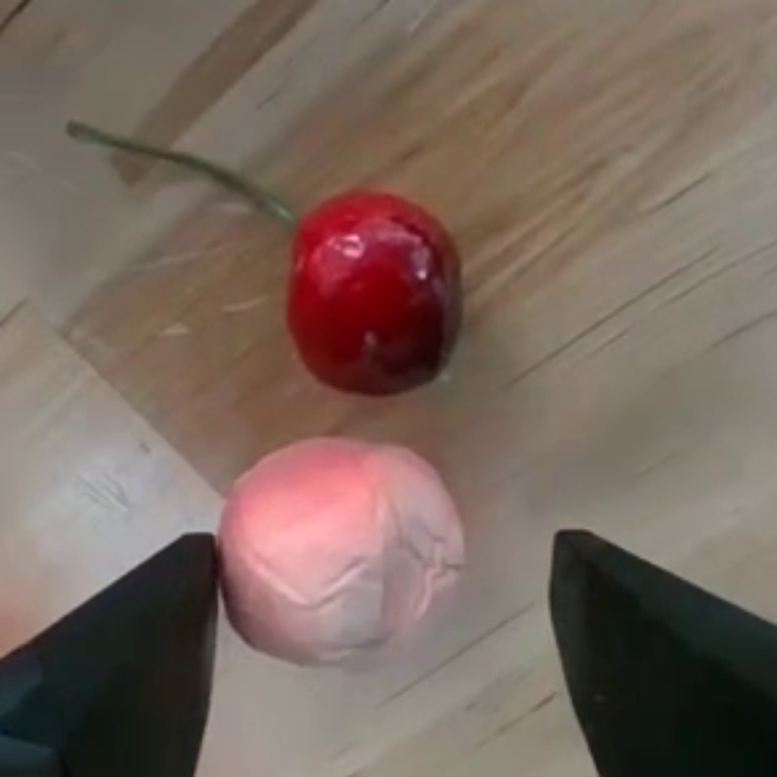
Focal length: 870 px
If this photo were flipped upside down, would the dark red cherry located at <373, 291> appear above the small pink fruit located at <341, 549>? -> No.
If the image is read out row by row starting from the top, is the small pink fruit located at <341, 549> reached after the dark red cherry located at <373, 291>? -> Yes.
